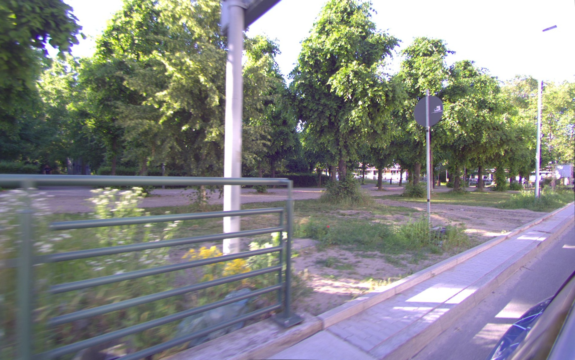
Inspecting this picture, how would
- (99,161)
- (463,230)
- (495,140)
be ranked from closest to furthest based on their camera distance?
(463,230), (495,140), (99,161)

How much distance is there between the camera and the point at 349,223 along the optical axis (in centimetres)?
762

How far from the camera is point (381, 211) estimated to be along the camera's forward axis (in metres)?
10.9

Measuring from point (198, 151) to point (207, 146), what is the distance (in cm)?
75

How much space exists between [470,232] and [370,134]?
8.05 m

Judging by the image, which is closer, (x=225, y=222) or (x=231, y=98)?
(x=231, y=98)

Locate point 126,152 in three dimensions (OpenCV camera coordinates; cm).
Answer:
(-521, -75, 986)

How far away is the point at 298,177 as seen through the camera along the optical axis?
37.5 meters

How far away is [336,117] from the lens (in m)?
13.5

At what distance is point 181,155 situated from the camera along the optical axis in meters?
9.49

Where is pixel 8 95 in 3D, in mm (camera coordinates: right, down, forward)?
(-11534, -3270, 12471)

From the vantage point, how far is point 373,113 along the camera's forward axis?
1282 centimetres

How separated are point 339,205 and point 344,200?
702mm

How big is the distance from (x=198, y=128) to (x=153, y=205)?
390cm

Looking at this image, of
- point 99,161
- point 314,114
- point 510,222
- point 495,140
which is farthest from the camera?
point 99,161

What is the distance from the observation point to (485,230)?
749 cm

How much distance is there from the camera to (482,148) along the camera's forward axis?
21577mm

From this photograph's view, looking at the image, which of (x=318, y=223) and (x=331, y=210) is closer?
(x=318, y=223)

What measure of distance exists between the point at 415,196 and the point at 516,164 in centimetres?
2839

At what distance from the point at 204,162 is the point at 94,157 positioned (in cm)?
2386

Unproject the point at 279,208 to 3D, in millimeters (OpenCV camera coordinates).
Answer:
(-136, 1090, 10668)

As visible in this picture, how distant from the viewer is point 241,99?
11.0 ft

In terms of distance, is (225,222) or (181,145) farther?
(181,145)
